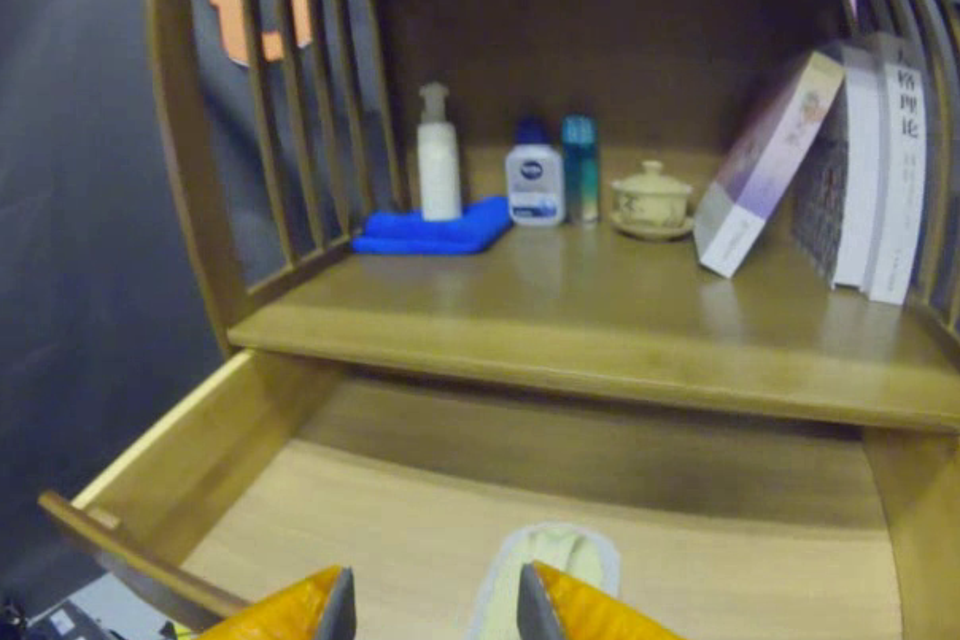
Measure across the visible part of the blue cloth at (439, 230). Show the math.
Real size ≈ 16.7 cm
Endpoints: (351, 242), (510, 221)
Apparent size = √((510 - 351)² + (242 - 221)²) = 160 px
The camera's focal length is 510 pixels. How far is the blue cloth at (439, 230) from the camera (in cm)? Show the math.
Depth = focal length × real size / apparent size = 510 × 16.7 / 160 = 53.2 cm
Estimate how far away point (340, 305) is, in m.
0.390
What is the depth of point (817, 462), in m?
0.320
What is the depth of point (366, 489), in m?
0.367
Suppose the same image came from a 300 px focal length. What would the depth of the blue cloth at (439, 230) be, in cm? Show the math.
Depth = focal length × real size / apparent size = 300 × 16.7 / 160 = 31.3 cm
